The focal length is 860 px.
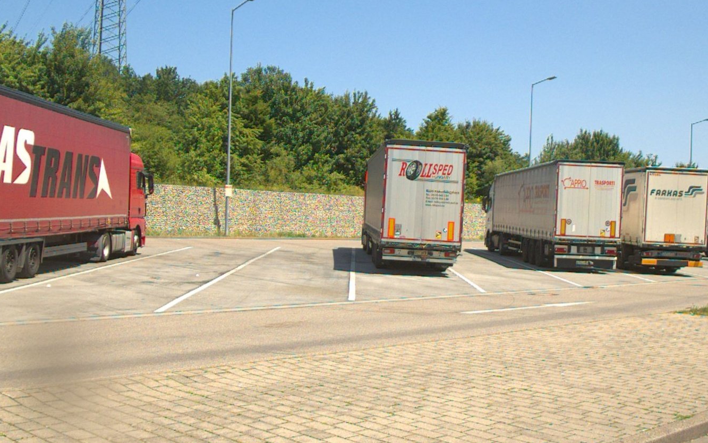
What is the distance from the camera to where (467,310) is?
1661 centimetres

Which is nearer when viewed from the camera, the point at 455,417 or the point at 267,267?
the point at 455,417

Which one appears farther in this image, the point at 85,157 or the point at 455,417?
the point at 85,157

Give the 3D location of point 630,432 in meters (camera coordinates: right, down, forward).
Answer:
(2.02, 1.47, 6.22)

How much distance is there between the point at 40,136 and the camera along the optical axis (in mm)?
20272

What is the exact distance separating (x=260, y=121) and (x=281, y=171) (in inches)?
141

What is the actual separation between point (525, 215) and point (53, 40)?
25.7 m

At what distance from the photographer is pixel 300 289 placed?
2078 cm

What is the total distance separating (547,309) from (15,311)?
9.87 m

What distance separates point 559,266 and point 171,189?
2211 centimetres

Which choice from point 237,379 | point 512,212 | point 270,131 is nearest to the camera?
point 237,379

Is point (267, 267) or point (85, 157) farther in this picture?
point (267, 267)

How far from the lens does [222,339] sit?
1158 centimetres

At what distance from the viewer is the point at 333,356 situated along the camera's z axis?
9.07 metres

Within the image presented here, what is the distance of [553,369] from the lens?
8818 mm

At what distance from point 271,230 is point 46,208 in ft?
99.3

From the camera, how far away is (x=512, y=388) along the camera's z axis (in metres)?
7.77

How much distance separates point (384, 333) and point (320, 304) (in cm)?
534

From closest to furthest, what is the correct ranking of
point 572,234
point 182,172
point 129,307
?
point 129,307 → point 572,234 → point 182,172

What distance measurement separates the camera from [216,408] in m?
6.57

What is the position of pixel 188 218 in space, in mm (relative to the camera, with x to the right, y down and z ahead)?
(-9026, -166, 47050)

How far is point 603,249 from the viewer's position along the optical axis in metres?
32.1

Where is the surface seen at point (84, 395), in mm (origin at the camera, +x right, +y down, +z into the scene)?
(-2162, 1334, 6913)
